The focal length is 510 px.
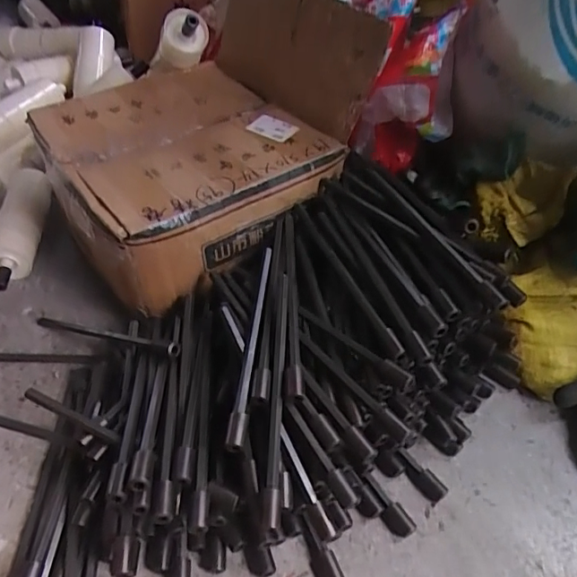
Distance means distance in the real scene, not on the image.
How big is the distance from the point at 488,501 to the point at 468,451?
5.6cm

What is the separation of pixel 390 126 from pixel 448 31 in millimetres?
141

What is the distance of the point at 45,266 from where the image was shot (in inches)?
27.75

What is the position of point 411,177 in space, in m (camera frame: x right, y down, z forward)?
(0.184, -0.166, 0.757)

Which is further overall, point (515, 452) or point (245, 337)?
point (515, 452)

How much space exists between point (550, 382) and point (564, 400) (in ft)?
0.107

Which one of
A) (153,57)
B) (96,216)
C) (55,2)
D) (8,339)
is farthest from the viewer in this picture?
(55,2)

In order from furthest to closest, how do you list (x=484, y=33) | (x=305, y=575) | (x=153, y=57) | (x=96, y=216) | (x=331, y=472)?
(x=153, y=57)
(x=484, y=33)
(x=96, y=216)
(x=305, y=575)
(x=331, y=472)

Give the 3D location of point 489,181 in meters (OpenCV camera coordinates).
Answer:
(0.270, -0.143, 0.678)

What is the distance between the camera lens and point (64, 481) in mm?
507

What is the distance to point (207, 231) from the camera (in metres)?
0.551

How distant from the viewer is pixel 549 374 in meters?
0.601

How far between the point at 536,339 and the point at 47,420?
57.5 cm

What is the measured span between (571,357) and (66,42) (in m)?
0.975

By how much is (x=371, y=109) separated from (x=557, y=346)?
1.247ft

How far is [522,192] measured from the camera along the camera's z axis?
2.230 feet

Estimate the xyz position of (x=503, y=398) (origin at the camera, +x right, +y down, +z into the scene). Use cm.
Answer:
(26.1, 13.3, 61.3)

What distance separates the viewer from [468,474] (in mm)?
548

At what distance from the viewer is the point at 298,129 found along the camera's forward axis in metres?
0.653

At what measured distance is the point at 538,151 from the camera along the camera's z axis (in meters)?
0.696

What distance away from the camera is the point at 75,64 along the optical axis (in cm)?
88.8

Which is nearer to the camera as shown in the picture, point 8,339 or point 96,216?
point 96,216

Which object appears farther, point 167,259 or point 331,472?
point 167,259
